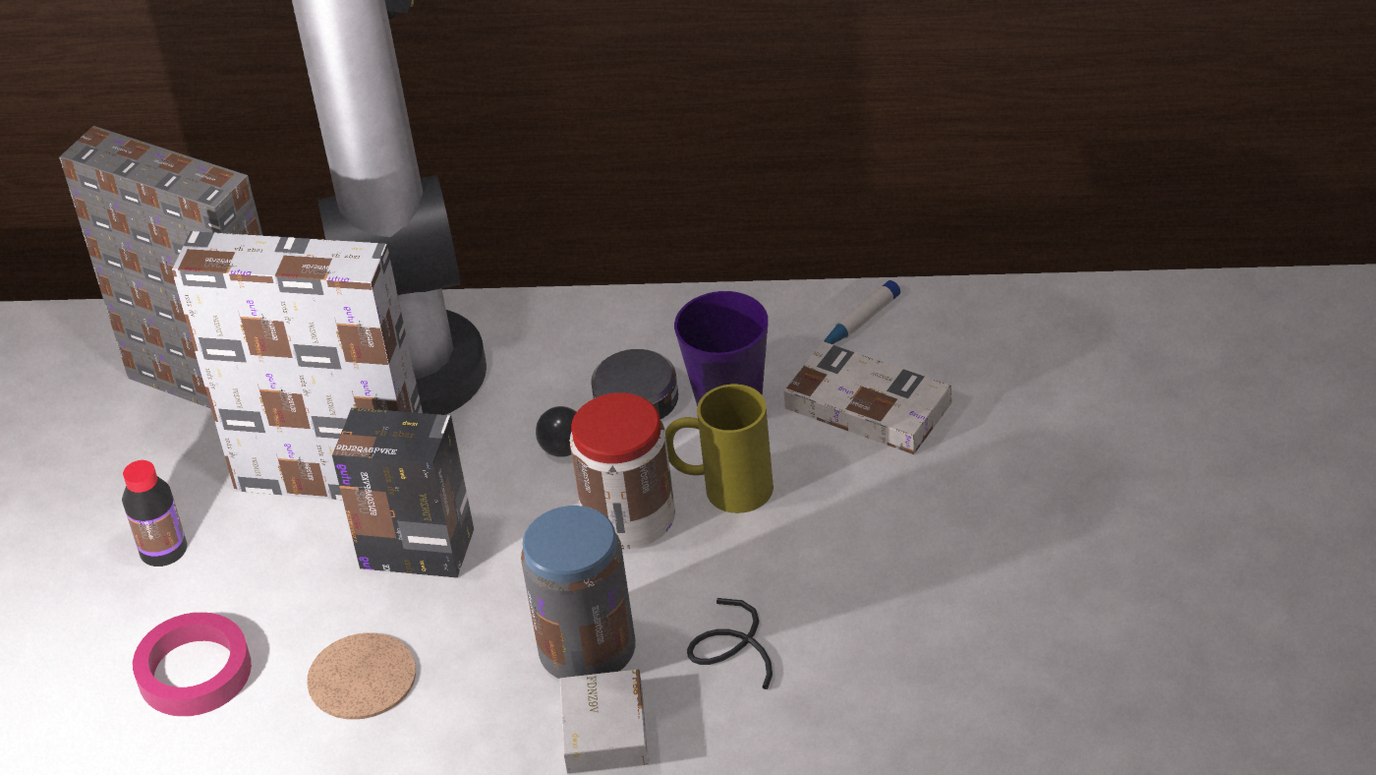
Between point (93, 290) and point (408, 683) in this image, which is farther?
point (93, 290)

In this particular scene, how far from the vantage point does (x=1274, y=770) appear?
237.1cm

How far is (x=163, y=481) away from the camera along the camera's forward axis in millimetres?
2624

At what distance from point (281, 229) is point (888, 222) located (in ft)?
2.311

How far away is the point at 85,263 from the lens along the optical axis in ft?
10.708

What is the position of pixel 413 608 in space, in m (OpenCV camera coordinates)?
(-0.258, 0.207, 2.591)

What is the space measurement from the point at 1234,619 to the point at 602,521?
0.579 metres

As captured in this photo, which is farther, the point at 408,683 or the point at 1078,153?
the point at 1078,153

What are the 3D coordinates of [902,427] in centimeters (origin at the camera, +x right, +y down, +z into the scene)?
(20.8, 3.9, 267.2)

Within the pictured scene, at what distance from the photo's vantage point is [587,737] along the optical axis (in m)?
2.425

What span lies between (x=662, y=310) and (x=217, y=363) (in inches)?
19.55

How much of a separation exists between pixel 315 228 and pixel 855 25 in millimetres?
691

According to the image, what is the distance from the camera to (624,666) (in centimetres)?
250.8

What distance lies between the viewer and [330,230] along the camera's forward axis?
2641 mm

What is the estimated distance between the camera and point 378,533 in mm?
2590

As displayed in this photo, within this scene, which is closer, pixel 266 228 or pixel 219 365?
pixel 219 365

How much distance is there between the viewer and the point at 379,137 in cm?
257.8
